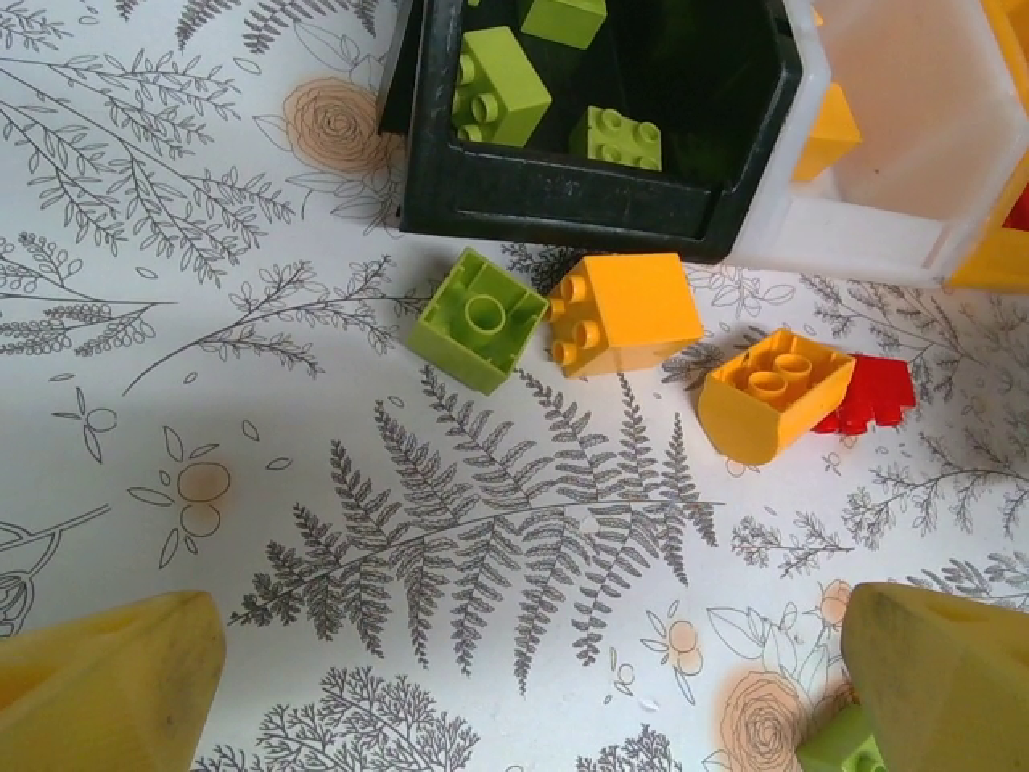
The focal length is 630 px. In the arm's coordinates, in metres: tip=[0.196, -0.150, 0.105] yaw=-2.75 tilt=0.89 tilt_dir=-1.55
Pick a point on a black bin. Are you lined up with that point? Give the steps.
Black bin: pixel (547, 201)
Going straight down, the gripper lands at: (395, 619)
Gap right in the picture ≈ 0.032 m
Gap up in the picture ≈ 0.122 m
Picture right, in the arm's axes = (cos(yaw), sin(yaw)) = (cos(-2.75), sin(-2.75)) = (-0.924, -0.382)
Picture up, in the arm's axes = (-sin(yaw), cos(yaw)) = (0.382, -0.924)
Move = gap right * picture right + gap up * picture up = 0.032 * (-0.924, -0.382) + 0.122 * (0.382, -0.924) = (0.017, -0.125) m
Target = tip + move = (0.196, -0.150) + (0.017, -0.125) = (0.213, -0.275) m
Distance to move = sqrt(0.017^2 + (-0.125)^2) = 0.126 m
Lined up (within 0.02 m)? 0.126 >= 0.02, so no
